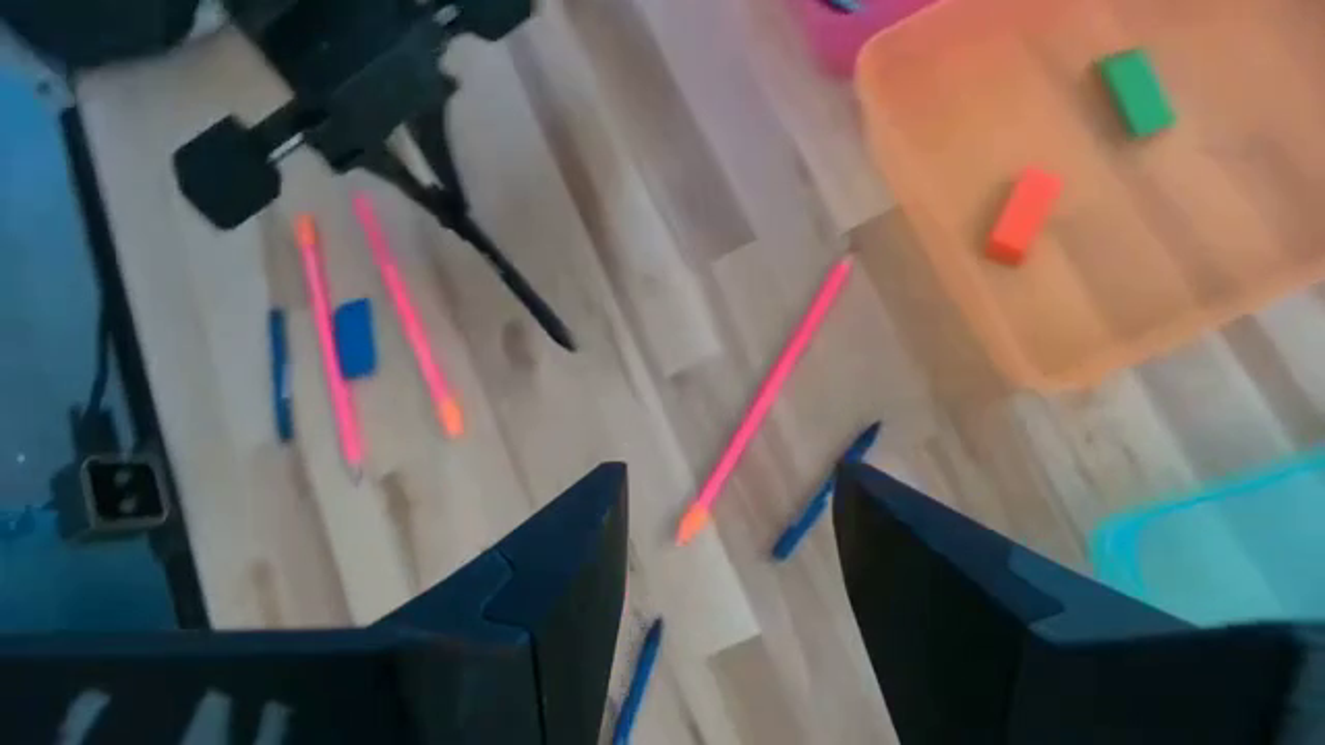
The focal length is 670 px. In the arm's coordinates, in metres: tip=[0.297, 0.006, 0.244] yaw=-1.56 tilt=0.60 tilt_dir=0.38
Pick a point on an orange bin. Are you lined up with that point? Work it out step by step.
Orange bin: pixel (1181, 241)
Spot straight below the gripper: (810, 500)
Offset right in the picture ≈ 0.188 m
Offset up in the picture ≈ 0.129 m
Picture right, in the arm's axes = (cos(yaw), sin(yaw)) = (cos(-1.56), sin(-1.56)) = (0.011, -1.000)
Picture up, in the arm's axes = (-sin(yaw), cos(yaw)) = (1.000, 0.011)
Move = offset right × picture right + offset up × picture up = 0.188 × (0.011, -1.000) + 0.129 × (1.000, 0.011) = (0.131, -0.187) m
New position = tip + move = (0.297, 0.006) + (0.131, -0.187) = (0.428, -0.181) m
Length of the move = √(0.131² + (-0.187)²) = 0.228 m
Lined up (within 0.02 m)? 0.228 ≥ 0.02, so no
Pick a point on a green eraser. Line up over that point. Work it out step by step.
Green eraser: pixel (1125, 69)
Spot straight below the gripper: (810, 500)
Offset right in the picture ≈ 0.169 m
Offset up in the picture ≈ 0.221 m
Picture right, in the arm's axes = (cos(yaw), sin(yaw)) = (cos(-1.56), sin(-1.56)) = (0.011, -1.000)
Picture up, in the arm's axes = (-sin(yaw), cos(yaw)) = (1.000, 0.011)
Move = offset right × picture right + offset up × picture up = 0.169 × (0.011, -1.000) + 0.221 × (1.000, 0.011) = (0.223, -0.167) m
New position = tip + move = (0.297, 0.006) + (0.223, -0.167) = (0.520, -0.161) m
Length of the move = √(0.223² + (-0.167)²) = 0.279 m
Lined up before the move (within 0.02 m)? 0.279 ≥ 0.02, so no
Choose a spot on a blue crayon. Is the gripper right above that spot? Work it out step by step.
Blue crayon: pixel (862, 443)
Spot straight below the gripper: (810, 500)
Offset right in the picture ≈ 0.027 m
Offset up in the picture ≈ 0.029 m
Picture right, in the arm's axes = (cos(yaw), sin(yaw)) = (cos(-1.56), sin(-1.56)) = (0.011, -1.000)
Picture up, in the arm's axes = (-sin(yaw), cos(yaw)) = (1.000, 0.011)
Move = offset right × picture right + offset up × picture up = 0.027 × (0.011, -1.000) + 0.029 × (1.000, 0.011) = (0.029, -0.027) m
New position = tip + move = (0.297, 0.006) + (0.029, -0.027) = (0.326, -0.021) m
Length of the move = √(0.029² + (-0.027)²) = 0.040 m
Lined up (within 0.02 m)? 0.040 ≥ 0.02, so no
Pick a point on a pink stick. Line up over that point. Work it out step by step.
Pink stick: pixel (305, 230)
Spot straight below the gripper: (810, 500)
Offset right in the picture ≈ -0.321 m
Offset up in the picture ≈ 0.173 m
Picture right, in the arm's axes = (cos(yaw), sin(yaw)) = (cos(-1.56), sin(-1.56)) = (0.011, -1.000)
Picture up, in the arm's axes = (-sin(yaw), cos(yaw)) = (1.000, 0.011)
Move = offset right × picture right + offset up × picture up = -0.321 × (0.011, -1.000) + 0.173 × (1.000, 0.011) = (0.169, 0.323) m
New position = tip + move = (0.297, 0.006) + (0.169, 0.323) = (0.466, 0.329) m
Length of the move = √(0.169² + 0.323²) = 0.365 m
Lined up before the move (within 0.02 m)? 0.365 ≥ 0.02, so no
